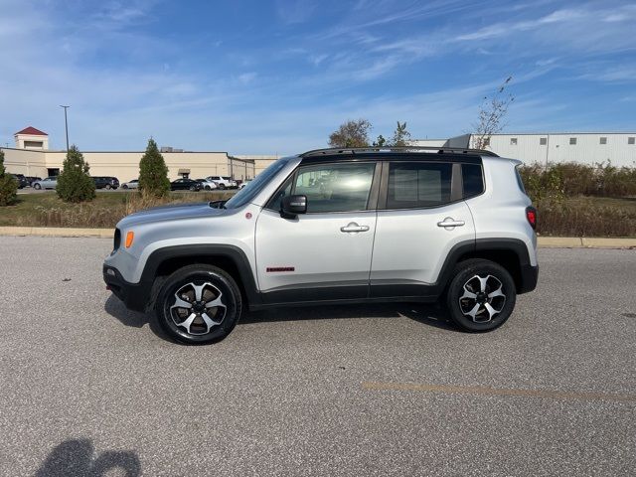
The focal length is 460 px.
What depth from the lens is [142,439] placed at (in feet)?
9.53

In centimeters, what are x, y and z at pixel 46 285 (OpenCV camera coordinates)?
(-385, 67, 655)

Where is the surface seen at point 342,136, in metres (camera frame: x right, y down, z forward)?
(2.24, -9.35, 42.41)

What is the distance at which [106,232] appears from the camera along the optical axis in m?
11.5

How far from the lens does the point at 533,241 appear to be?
475 centimetres

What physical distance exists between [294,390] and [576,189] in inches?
1161

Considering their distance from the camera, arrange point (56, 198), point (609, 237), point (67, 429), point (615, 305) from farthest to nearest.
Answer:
point (56, 198)
point (609, 237)
point (615, 305)
point (67, 429)

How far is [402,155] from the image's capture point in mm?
4699

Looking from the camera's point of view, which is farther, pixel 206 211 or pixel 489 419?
pixel 206 211

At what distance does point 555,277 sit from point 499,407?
4.75m

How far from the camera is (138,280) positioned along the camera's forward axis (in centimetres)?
428

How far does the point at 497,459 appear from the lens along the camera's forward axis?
2732mm

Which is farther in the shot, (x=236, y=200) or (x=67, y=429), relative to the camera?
(x=236, y=200)

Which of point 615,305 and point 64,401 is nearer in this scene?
point 64,401

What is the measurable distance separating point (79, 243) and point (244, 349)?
7614 millimetres

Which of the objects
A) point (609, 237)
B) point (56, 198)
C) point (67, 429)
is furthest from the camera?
point (56, 198)

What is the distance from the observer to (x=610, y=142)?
5700 cm

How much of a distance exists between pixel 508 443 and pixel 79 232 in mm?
11341

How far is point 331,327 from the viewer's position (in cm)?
492

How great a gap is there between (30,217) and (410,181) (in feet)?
44.6

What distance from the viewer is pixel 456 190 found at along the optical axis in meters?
4.72

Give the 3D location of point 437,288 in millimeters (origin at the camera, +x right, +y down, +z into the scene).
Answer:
(1210, 507, 4668)

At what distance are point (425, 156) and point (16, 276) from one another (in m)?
6.32
